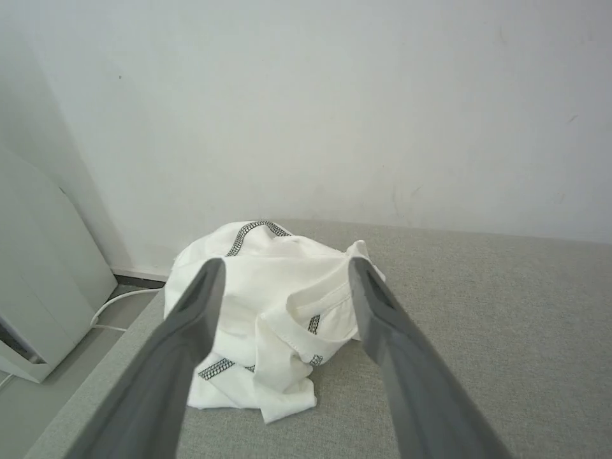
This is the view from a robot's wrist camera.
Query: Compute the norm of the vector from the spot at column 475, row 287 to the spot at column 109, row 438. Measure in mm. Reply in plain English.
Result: approx 352mm
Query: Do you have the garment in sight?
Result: Yes.
